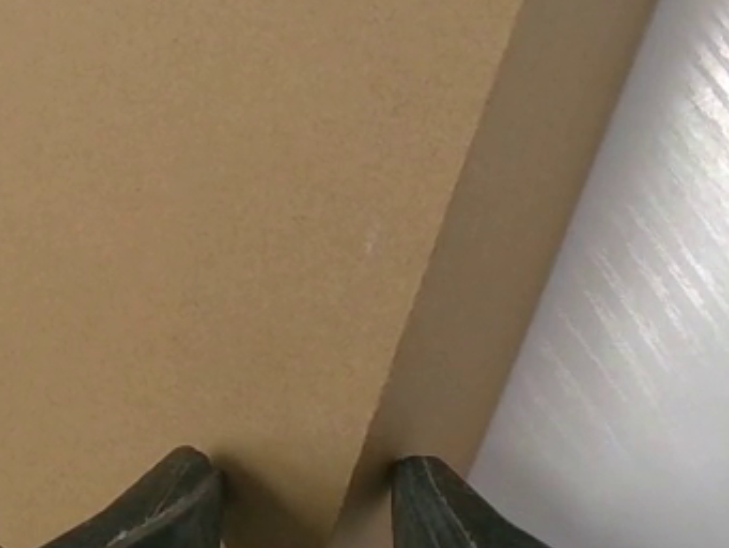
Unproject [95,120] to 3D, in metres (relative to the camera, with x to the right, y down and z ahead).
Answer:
(-0.052, -0.029, 0.162)

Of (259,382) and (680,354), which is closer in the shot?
(259,382)

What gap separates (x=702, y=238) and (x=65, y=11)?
131 mm

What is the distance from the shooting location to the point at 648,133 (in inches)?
6.81

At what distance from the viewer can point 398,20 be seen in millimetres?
133

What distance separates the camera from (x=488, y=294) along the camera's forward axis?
0.510 ft

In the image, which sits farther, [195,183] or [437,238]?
[195,183]

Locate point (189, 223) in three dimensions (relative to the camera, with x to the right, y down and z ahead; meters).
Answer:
(-0.032, -0.009, 0.151)

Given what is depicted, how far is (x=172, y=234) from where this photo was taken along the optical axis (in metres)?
0.15

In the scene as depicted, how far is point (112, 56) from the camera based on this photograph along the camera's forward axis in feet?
0.53

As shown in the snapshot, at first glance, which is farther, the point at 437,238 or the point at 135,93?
the point at 135,93

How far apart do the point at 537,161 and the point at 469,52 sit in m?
0.03

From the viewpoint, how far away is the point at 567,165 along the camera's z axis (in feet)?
0.55

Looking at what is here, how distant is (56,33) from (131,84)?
0.077ft

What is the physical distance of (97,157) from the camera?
161 mm

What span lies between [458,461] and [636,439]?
3.6 centimetres

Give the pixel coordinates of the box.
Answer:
(157, 133)

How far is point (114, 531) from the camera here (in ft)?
0.31
